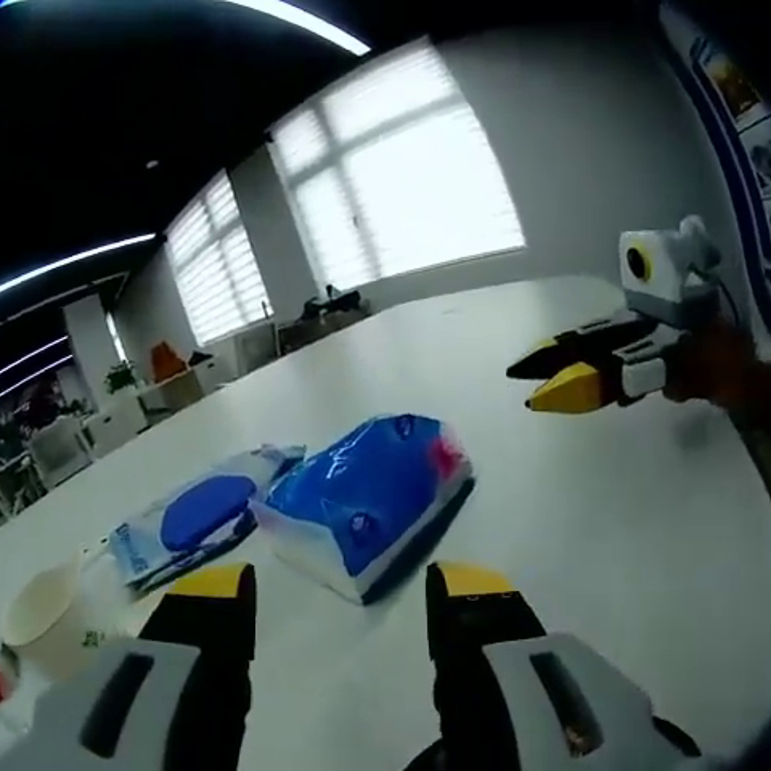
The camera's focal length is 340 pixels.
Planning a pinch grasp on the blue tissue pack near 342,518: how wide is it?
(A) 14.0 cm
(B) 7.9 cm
B

